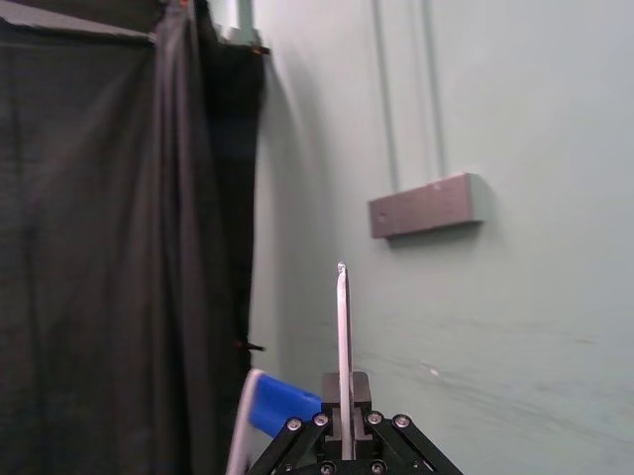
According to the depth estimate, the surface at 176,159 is 103 cm from the camera.
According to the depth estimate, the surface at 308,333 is 119 cm from the camera.
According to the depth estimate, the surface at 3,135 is 106 cm from the camera.
